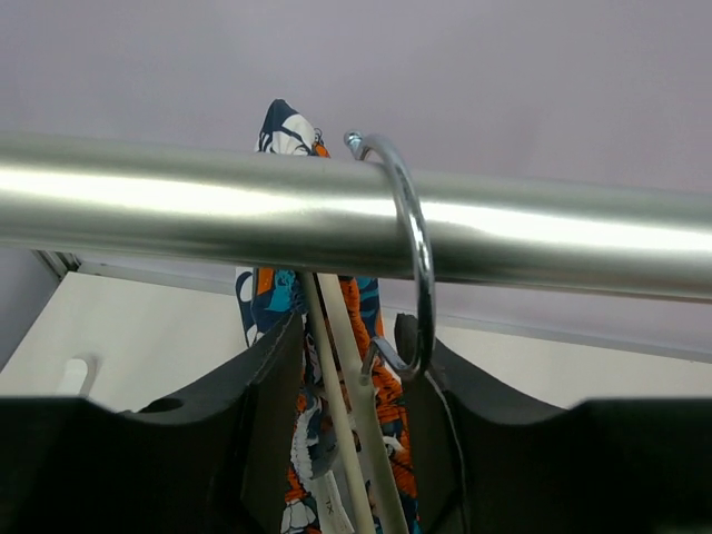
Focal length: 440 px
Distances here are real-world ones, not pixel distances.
Straight-line distance, point (358,108) to point (287,87): 2.8in.
The depth of point (287,87) is 16.4in.
Point (358,108) is at a depth of 16.7in.
Of the pair point (45,303) and point (207,246), the one farther out is point (45,303).
Comparing how far point (199,130) and point (528,330) are from the camera, the farther is point (528,330).
Seen from the camera, point (76,211) lies at a depth of 2.8in.
